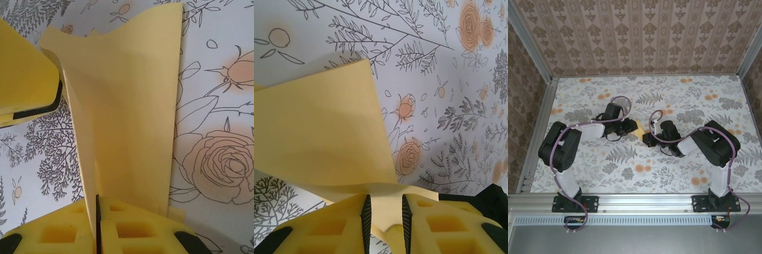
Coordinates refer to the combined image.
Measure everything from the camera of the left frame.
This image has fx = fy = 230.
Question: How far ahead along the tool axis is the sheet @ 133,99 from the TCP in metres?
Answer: 0.039 m

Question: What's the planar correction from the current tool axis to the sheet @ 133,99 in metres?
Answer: Right 0.019 m; up 0.034 m

